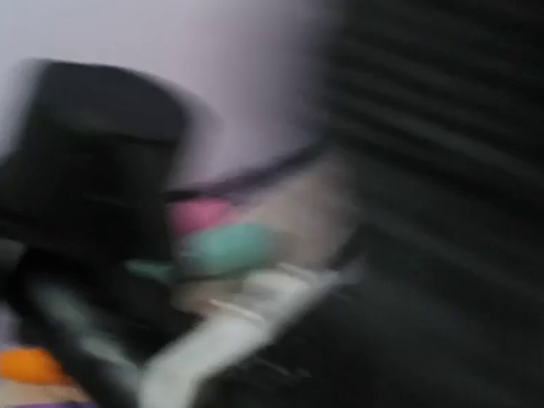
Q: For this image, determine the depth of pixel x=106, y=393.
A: 9.9 inches
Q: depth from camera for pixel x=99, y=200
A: 9.6 inches
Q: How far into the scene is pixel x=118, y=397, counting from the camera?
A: 9.8 inches
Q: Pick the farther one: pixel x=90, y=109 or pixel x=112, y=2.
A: pixel x=112, y=2
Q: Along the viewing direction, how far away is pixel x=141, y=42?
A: 25.9 inches
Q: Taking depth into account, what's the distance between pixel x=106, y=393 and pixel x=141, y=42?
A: 18.3 inches
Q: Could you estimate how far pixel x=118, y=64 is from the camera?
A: 25.6 inches
